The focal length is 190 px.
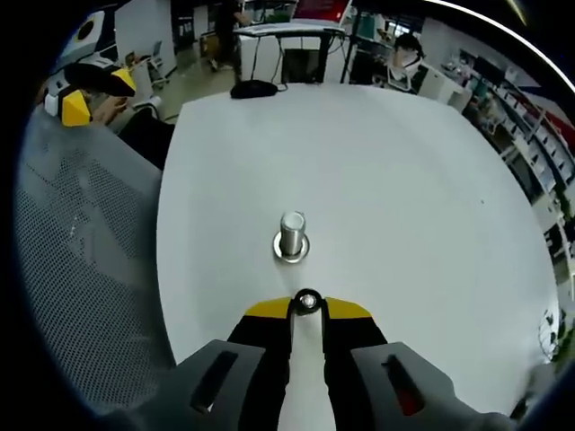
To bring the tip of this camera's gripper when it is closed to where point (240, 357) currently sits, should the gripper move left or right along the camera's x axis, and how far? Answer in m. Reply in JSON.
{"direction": "left", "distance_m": 0.032}

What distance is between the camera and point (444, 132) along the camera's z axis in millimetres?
416

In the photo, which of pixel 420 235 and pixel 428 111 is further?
pixel 428 111

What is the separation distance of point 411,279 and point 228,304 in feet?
0.685

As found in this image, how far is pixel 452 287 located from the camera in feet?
0.614

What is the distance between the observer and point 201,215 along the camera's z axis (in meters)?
0.215

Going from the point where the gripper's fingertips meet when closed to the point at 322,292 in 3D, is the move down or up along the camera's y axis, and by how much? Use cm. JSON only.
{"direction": "down", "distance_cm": 2.3}

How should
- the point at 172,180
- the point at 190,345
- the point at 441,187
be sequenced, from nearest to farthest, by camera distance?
1. the point at 190,345
2. the point at 172,180
3. the point at 441,187

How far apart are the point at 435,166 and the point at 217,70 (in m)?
4.080

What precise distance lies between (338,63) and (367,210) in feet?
7.544

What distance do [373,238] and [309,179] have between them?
115 millimetres

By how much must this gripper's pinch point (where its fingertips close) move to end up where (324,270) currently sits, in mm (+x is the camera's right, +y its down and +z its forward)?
(15, 3, 66)

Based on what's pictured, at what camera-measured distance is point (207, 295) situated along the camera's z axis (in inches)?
6.60

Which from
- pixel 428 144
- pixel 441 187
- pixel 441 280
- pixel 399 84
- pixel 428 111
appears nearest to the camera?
pixel 441 280

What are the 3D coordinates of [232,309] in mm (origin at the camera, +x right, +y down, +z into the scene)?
(-68, 94, 165)

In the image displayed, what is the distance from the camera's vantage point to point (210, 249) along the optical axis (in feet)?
0.636

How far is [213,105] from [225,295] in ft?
1.342

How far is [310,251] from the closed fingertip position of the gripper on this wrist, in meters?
0.078

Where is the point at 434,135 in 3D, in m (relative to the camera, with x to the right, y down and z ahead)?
(0.366, -0.219, 0.389)

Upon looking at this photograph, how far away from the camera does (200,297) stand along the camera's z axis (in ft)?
0.543

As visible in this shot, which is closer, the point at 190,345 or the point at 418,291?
the point at 190,345

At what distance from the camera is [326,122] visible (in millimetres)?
337

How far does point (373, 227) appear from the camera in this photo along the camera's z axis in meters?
0.226

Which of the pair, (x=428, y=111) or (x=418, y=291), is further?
(x=428, y=111)

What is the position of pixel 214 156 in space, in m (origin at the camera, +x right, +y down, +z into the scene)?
(-0.135, -0.092, 0.268)

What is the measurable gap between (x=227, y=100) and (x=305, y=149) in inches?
10.45

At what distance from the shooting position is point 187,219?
0.209 m
